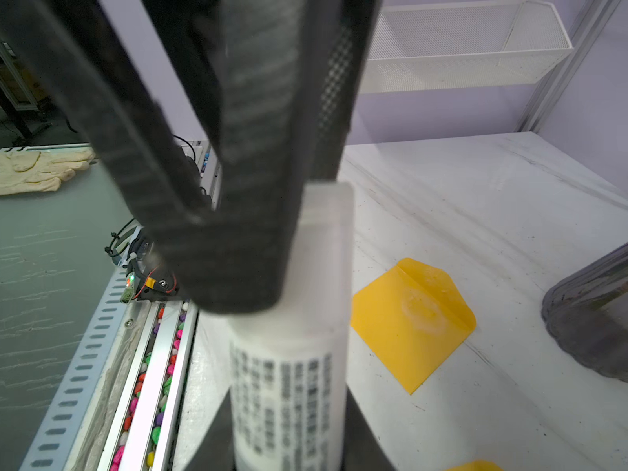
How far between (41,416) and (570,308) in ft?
1.784

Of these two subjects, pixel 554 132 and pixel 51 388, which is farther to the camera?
pixel 554 132

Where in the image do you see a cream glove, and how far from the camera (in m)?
(15,171), 0.485 m

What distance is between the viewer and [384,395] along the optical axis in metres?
0.275

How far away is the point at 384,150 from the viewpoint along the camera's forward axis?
0.604 meters

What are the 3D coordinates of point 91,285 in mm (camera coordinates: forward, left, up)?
(335, 308, -65)

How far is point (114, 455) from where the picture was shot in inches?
8.95

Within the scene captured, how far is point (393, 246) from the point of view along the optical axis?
0.412 metres

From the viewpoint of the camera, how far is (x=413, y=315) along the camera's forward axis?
336 millimetres

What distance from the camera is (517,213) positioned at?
18.63 inches

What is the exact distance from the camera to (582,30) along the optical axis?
0.572 metres

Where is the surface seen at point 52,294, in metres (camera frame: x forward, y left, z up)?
(0.323, 0.356, -0.075)

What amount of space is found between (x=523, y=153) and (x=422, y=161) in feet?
0.715

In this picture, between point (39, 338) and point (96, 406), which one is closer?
point (96, 406)

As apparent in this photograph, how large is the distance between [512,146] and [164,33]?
74.5 centimetres

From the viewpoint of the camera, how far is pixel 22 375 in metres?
0.258

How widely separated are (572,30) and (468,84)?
309 millimetres
